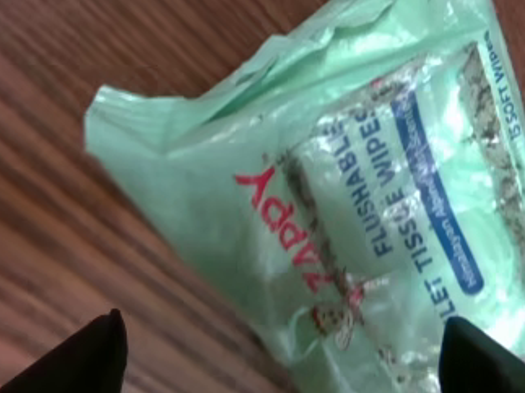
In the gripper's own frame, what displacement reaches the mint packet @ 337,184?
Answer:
Right: 0.4 in, up: 1.1 in, forward: 0.3 in
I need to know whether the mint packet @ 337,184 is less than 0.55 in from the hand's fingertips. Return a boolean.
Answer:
False
